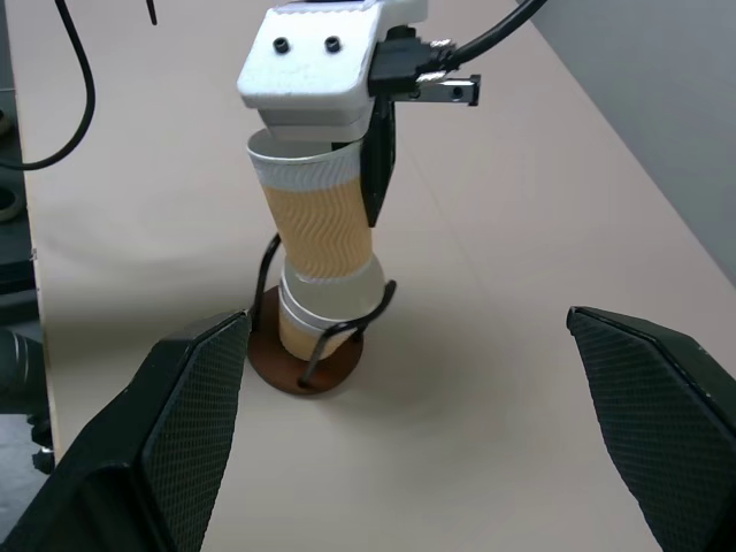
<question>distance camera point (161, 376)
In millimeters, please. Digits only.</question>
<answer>69</answer>
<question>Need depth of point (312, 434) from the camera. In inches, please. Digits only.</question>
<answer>14.4</answer>
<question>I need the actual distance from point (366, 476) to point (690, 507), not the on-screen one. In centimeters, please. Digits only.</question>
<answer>32.7</answer>
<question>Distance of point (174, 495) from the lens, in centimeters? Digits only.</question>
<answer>6.4</answer>
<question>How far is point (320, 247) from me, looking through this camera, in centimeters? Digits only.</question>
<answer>26.1</answer>
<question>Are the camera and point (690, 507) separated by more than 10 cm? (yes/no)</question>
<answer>no</answer>
